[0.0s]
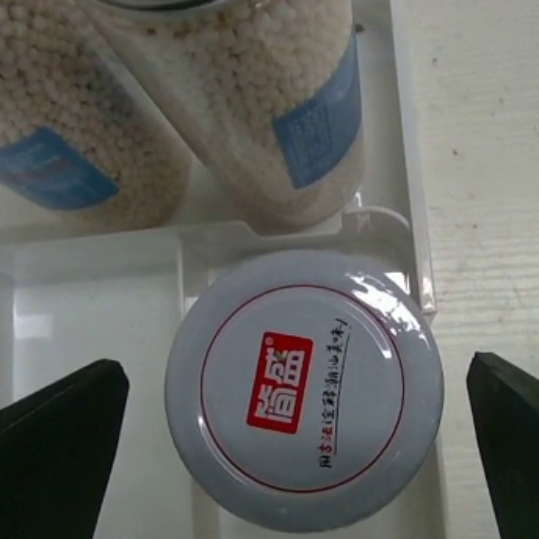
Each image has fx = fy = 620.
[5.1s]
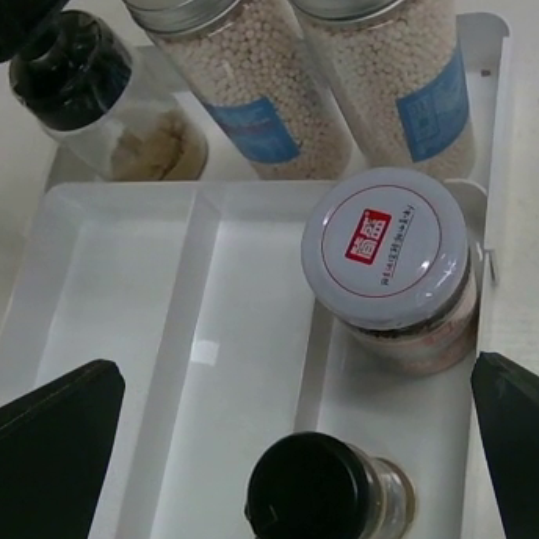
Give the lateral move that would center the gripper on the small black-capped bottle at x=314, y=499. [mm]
4 mm right
